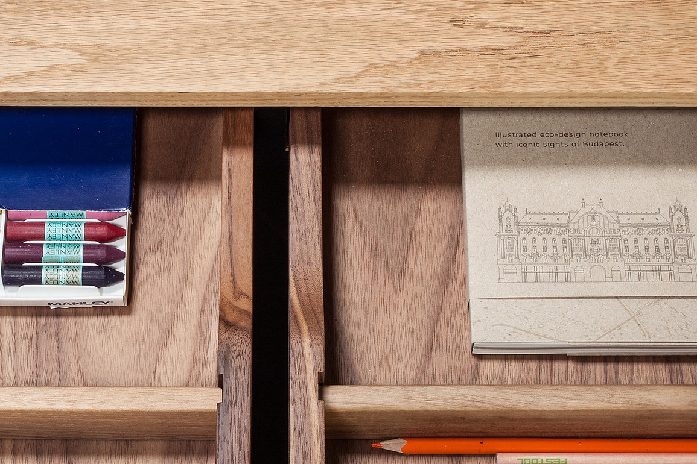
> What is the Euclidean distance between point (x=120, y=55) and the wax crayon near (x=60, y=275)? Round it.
5 inches
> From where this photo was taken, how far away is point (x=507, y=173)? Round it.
24 inches
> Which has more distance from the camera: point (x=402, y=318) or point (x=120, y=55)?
point (x=402, y=318)
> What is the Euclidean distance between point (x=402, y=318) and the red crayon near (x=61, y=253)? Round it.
7 inches
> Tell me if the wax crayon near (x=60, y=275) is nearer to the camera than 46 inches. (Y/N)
Y
